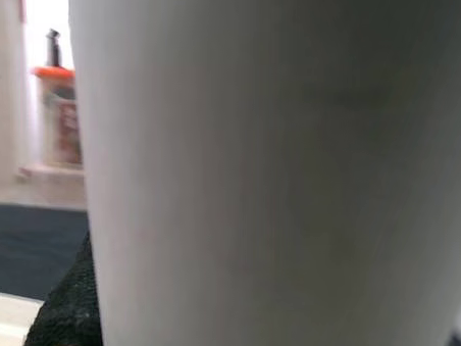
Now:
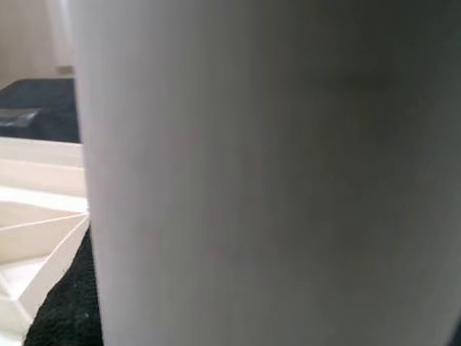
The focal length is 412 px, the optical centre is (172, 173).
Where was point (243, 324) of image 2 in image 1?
out of view
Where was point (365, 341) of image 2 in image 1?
out of view
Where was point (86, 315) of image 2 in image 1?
on the gripper
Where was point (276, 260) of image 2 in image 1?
out of view
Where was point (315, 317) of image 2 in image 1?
out of view
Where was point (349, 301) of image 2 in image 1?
out of view
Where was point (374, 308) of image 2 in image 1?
out of view
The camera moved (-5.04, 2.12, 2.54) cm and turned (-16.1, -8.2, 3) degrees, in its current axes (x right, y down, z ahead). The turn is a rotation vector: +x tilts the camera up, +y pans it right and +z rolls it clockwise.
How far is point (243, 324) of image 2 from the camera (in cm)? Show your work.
In image 1: out of view, so can't triangulate
Depth ≈ 5.3 cm
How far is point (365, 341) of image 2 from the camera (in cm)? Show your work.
In image 1: out of view, so can't triangulate
Depth ≈ 5.4 cm
